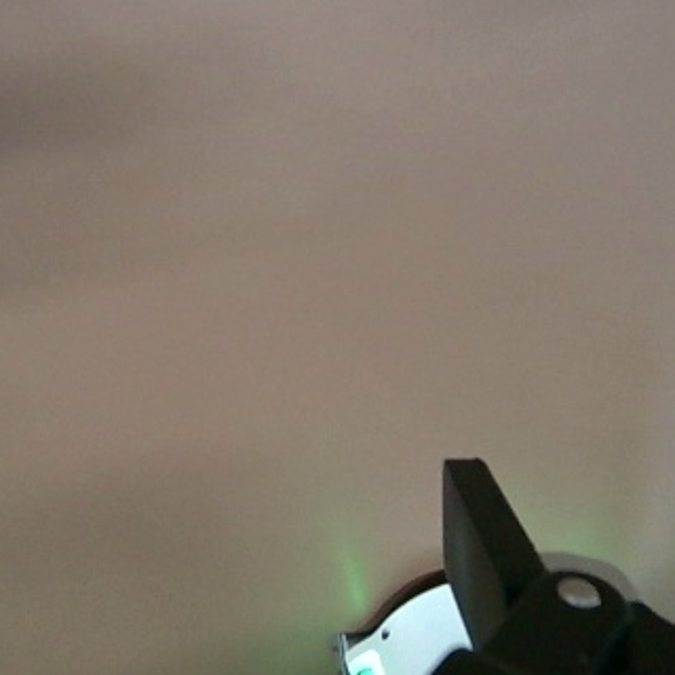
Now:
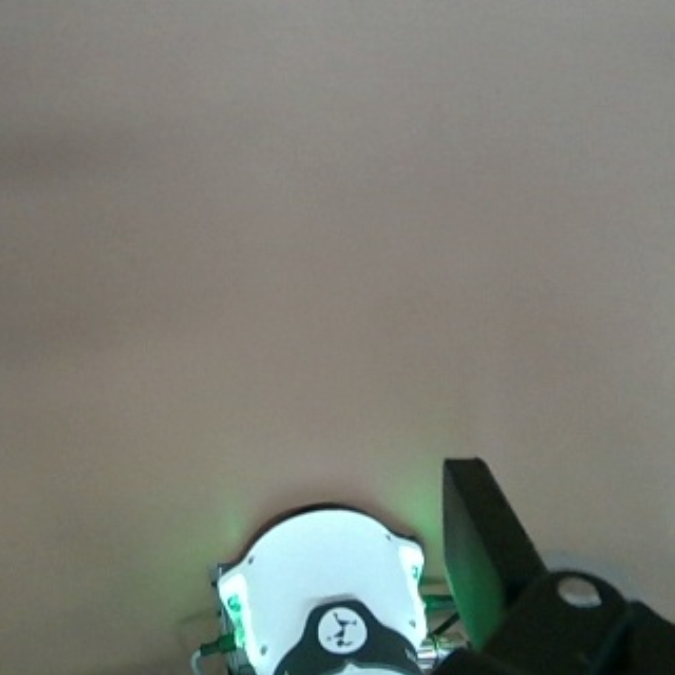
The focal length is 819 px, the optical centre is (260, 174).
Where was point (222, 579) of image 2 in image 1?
[350, 652]
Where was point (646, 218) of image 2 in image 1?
out of view
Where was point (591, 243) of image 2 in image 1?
out of view
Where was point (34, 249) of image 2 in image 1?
[120, 348]
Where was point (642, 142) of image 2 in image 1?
out of view
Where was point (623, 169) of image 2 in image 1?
out of view
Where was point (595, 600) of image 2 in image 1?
on the gripper
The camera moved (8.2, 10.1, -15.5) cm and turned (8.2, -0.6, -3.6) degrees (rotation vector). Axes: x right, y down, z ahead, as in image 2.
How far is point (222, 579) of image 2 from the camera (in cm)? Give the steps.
Same point in image 1: (350, 652)
Lens distortion: small
Without the rotation = (350, 652) rotated by (-8.2, 0.6, 3.6) degrees = (331, 831)
Disparity in y = 831 - 579 = 252 px
Pixels from centre = 831 - 174 = 657 px
Depth = (focal length × move down - pixels from centre × move ahead) / disparity = (819 × 10.1 - 657 × (-15.5)) / 252 = (8271.9 - (-10183.5)) / 252 = 18455.4 / 252 = 73.2 cm
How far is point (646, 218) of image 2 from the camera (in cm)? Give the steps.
Same point in image 1: out of view, so can't triangulate
Depth ≈ 64.5 cm
